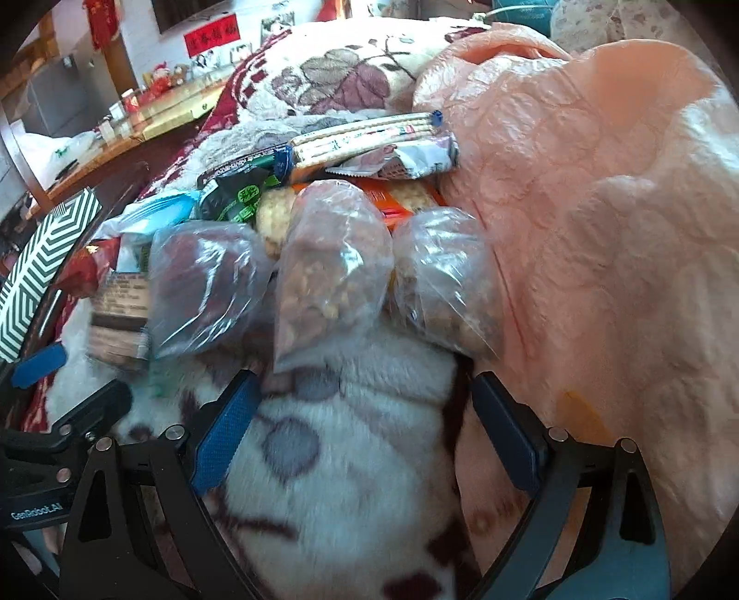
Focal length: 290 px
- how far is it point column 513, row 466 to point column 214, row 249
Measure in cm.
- About 12.2 cm.
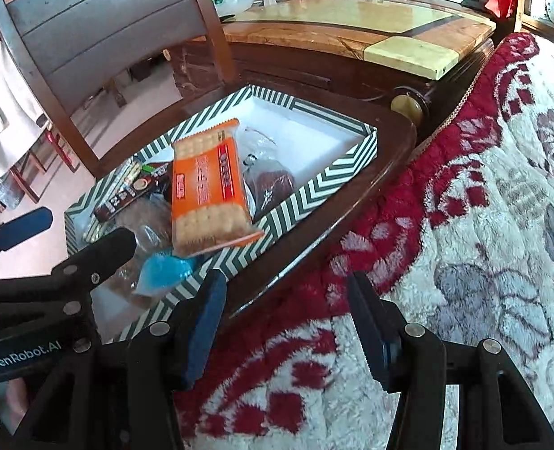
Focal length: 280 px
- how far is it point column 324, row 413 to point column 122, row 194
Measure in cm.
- About 26.0 cm.
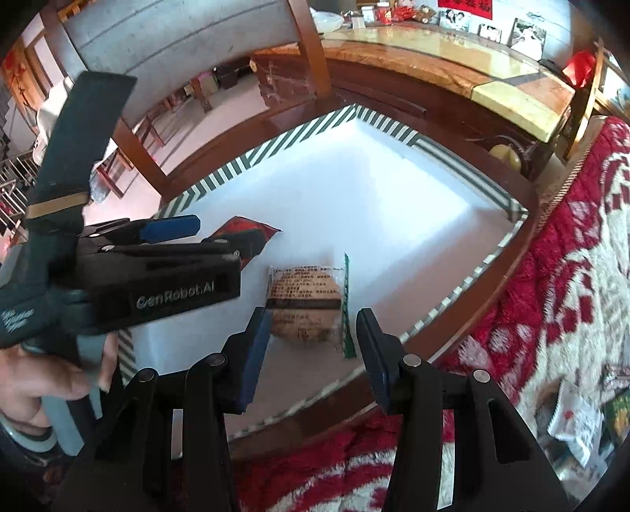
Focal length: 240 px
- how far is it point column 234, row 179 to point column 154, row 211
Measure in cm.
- About 108.9 cm.
